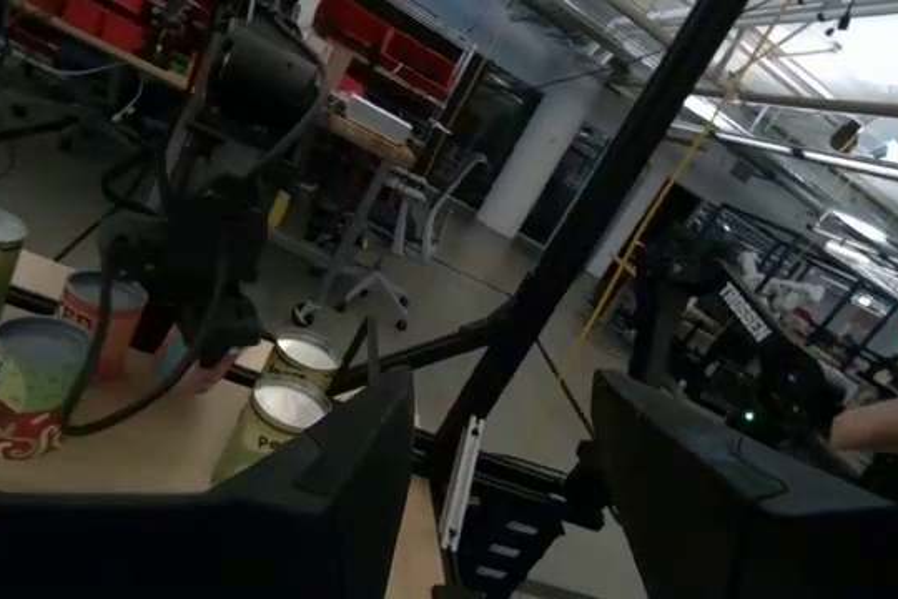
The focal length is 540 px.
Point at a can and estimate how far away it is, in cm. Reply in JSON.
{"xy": [37, 343], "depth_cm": 37.9}
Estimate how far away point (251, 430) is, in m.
0.425
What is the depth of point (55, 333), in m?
0.396
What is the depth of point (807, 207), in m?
5.154
